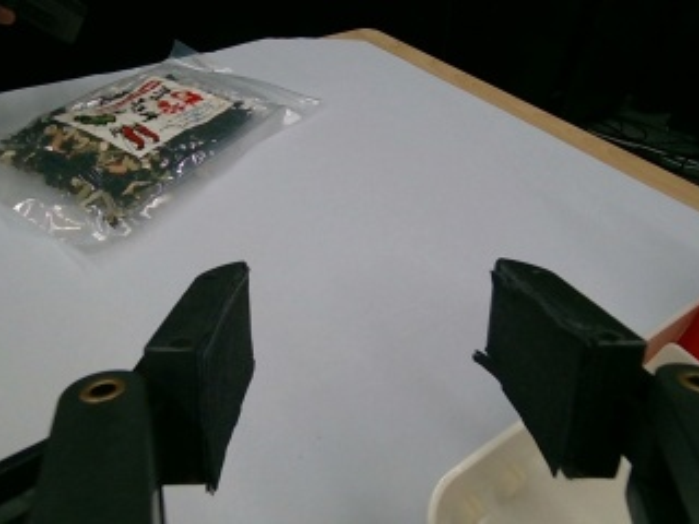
How far back from the lens is the packet at pixel (x=132, y=136)?
=> 37.6 centimeters.
In this image, is the spot at (x=558, y=195) over 16 centimeters away from the camera?
=> Yes.
What's the camera's distance to the spot at (x=243, y=411)?
=> 23.8 centimeters.
Depth estimate for the spot at (x=204, y=230), please.
=> 33.5 centimeters.
Give the depth of the spot at (x=359, y=306) relative to the camera.
=> 29.3 centimeters.
Could you estimate how far the spot at (x=53, y=31) is from the camera?
=> 36.6 centimeters.
